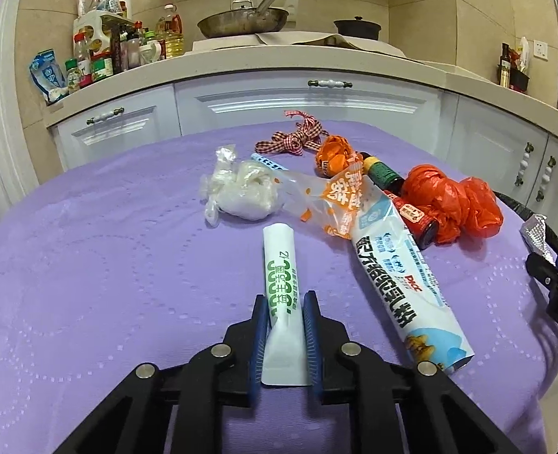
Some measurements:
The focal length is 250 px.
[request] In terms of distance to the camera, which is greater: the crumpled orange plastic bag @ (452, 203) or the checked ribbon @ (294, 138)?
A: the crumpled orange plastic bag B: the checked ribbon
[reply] B
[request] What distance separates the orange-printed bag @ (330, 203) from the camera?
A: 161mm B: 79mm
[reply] A
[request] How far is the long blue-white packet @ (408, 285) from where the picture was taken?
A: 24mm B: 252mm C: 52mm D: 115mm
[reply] D
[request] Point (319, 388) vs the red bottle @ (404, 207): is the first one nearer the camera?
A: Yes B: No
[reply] A
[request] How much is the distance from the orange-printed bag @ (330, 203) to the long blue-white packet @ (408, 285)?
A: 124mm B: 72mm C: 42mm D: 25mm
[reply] B
